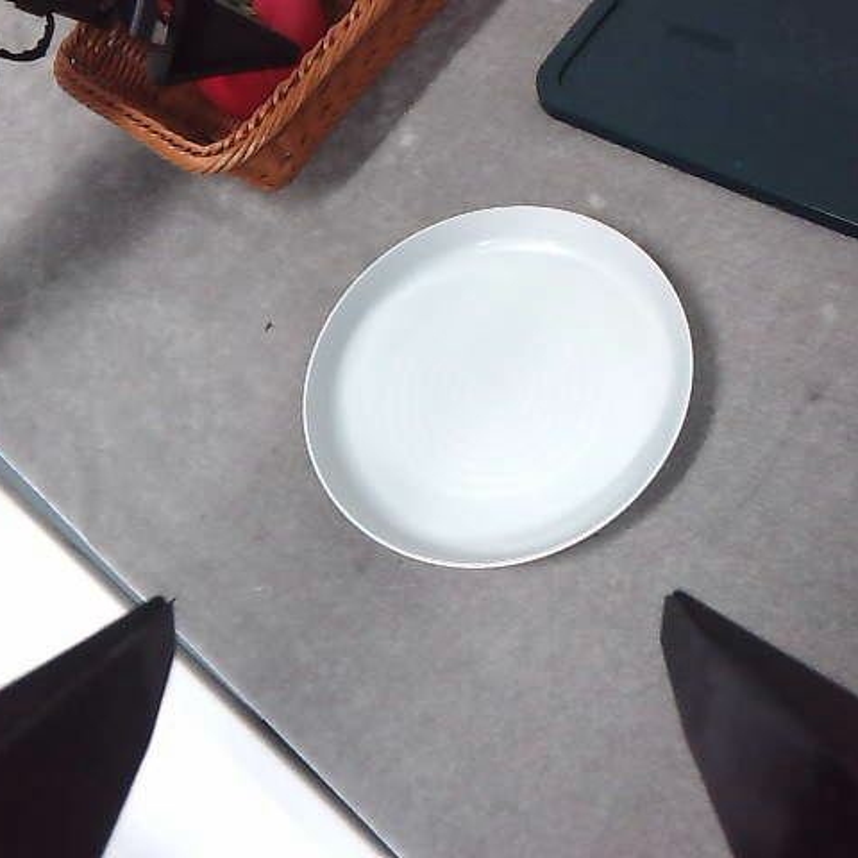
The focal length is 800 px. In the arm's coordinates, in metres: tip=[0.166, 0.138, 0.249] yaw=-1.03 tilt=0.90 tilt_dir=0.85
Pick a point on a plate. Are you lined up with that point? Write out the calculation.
Plate: pixel (497, 383)
Spot straight below the gripper: (620, 757)
Offset right in the picture ≈ -0.039 m
Offset up in the picture ≈ 0.167 m
Picture right, in the arm's axes = (cos(yaw), sin(yaw)) = (cos(-1.03), sin(-1.03)) = (0.515, -0.857)
Picture up, in the arm's axes = (-sin(yaw), cos(yaw)) = (0.857, 0.515)
Move = offset right × picture right + offset up × picture up = -0.039 × (0.515, -0.857) + 0.167 × (0.857, 0.515) = (0.123, 0.119) m
Goal = tip + move = (0.166, 0.138) + (0.123, 0.119) = (0.289, 0.257) m
Length of the move = √(0.123² + 0.119²) = 0.171 m
Lined up (within 0.02 m)? 0.171 ≥ 0.02, so no
